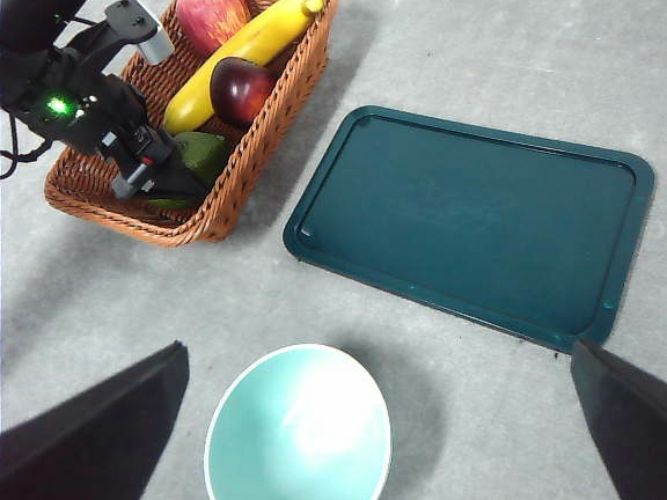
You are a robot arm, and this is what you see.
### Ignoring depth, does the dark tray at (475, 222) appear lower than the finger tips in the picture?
No.

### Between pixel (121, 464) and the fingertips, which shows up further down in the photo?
In the photo, pixel (121, 464) appears further down.

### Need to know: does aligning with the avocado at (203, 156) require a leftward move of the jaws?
yes

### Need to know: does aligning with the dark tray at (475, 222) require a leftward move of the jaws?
no

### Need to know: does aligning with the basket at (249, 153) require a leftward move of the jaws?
yes

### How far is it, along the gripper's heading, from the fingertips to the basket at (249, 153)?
About 32.0cm, forward only.

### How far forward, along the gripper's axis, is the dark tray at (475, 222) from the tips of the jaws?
28.3cm or so.

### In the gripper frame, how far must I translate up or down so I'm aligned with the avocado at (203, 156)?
Go 3.0cm down.

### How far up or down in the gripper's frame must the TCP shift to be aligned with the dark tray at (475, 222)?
It's 7.0cm down.

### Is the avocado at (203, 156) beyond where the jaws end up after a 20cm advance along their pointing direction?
yes

